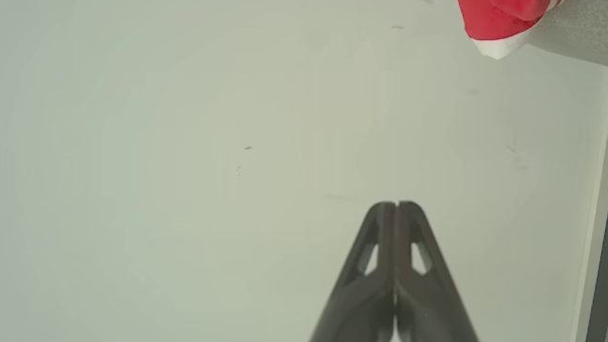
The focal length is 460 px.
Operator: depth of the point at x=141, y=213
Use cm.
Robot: 71 cm
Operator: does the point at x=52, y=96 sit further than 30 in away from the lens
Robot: no
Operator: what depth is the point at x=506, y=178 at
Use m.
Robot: 0.64 m
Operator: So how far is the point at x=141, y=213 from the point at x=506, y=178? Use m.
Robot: 0.53 m
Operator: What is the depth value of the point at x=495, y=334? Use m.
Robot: 0.74 m
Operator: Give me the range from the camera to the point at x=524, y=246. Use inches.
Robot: 26 in
